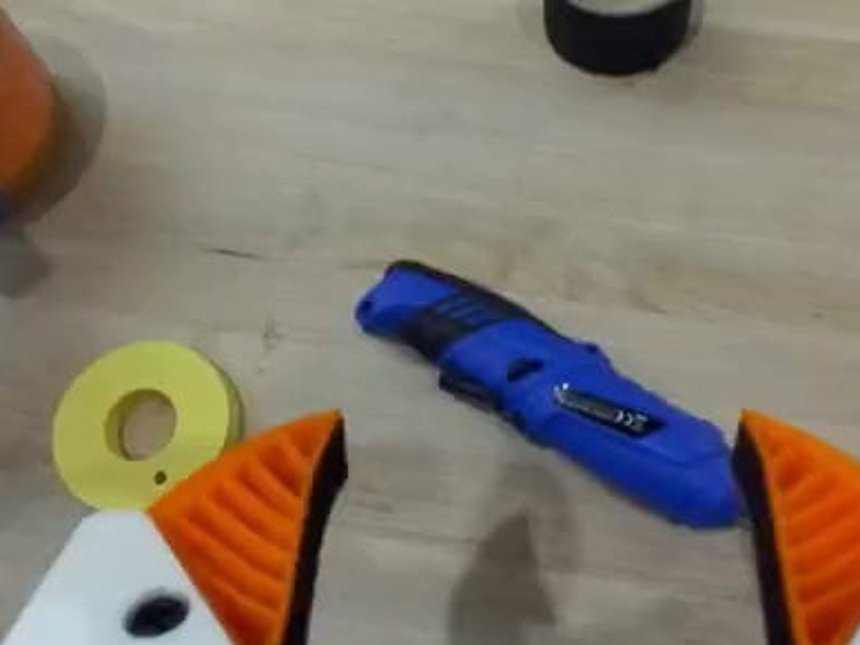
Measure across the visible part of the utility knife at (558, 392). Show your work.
Actual size ≈ 5.2 cm
Edge pixels: (531, 439), (587, 344)
Size in pixels = √((587 - 531)² + (439 - 344)²) = 110 px
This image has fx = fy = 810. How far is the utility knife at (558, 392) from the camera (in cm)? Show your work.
Distance = focal length · actual size / size in pixels = 810 · 5.2 / 110 = 38.3 cm
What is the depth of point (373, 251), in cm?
43.9
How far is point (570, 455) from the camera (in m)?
0.376
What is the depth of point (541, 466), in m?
0.398
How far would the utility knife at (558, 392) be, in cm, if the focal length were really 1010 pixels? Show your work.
Distance = focal length · actual size / size in pixels = 1010 · 5.2 / 110 = 47.7 cm
